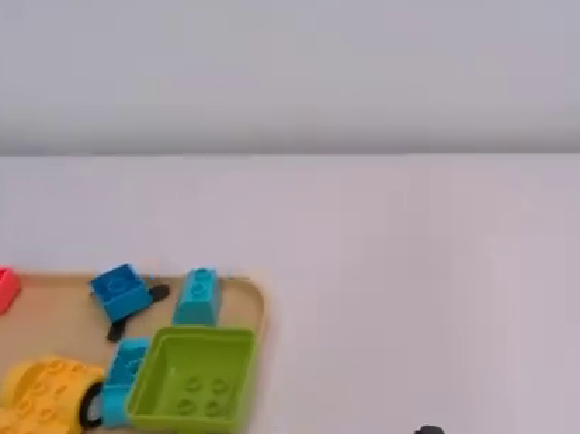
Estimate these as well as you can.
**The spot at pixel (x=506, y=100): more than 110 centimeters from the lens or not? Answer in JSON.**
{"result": false}

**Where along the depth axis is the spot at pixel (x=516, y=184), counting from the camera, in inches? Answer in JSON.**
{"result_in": 19.6}

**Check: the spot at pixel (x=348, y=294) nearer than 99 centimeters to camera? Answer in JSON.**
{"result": true}

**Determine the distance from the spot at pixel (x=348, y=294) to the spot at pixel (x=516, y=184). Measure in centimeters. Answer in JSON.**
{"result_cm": 20.9}

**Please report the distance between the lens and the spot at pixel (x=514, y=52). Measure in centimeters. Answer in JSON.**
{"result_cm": 50.7}

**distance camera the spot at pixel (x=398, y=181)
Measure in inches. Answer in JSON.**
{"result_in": 20.5}

